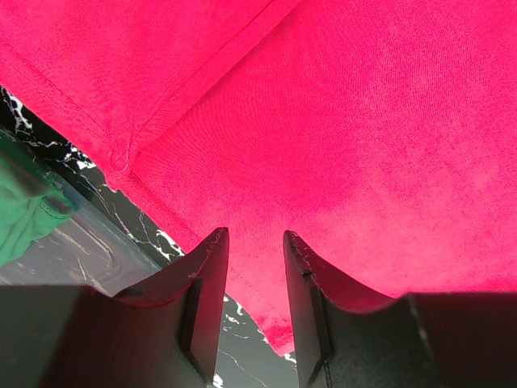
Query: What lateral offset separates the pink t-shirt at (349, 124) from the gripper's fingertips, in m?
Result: right: 0.040 m
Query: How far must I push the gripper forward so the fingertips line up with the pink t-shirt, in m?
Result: 0.029 m
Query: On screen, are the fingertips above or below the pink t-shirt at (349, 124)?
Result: below
